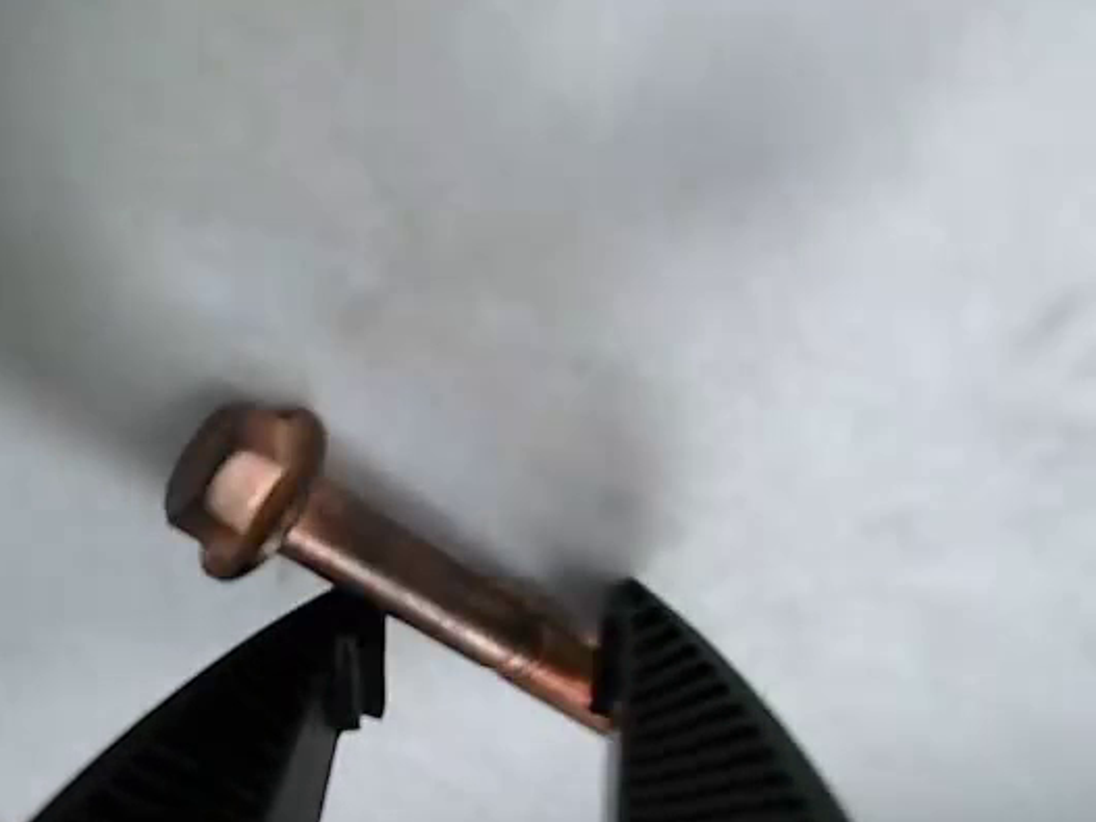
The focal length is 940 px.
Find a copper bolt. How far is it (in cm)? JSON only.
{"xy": [248, 492], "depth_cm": 10.8}
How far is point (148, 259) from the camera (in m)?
0.098
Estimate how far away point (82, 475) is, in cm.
12.3
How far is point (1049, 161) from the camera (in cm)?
8.1
